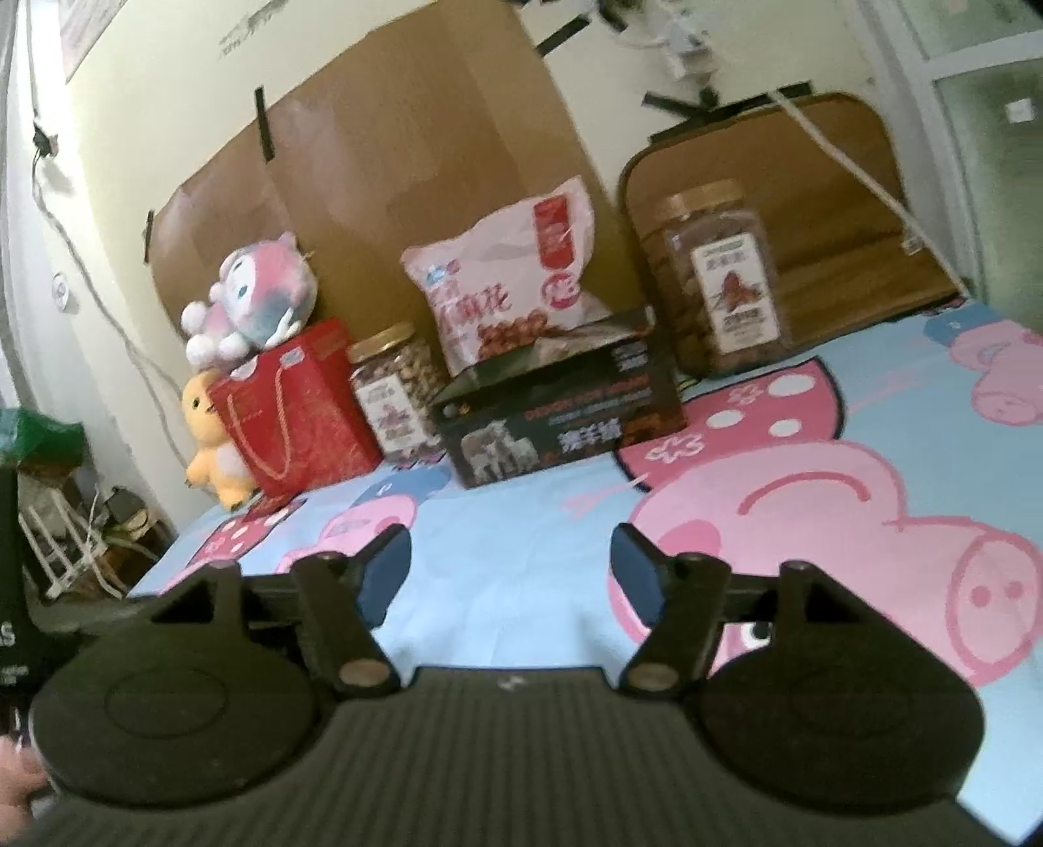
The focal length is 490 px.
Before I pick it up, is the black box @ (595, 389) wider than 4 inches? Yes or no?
Yes.

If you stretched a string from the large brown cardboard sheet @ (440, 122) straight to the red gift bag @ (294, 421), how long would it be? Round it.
Roughly 17 inches.

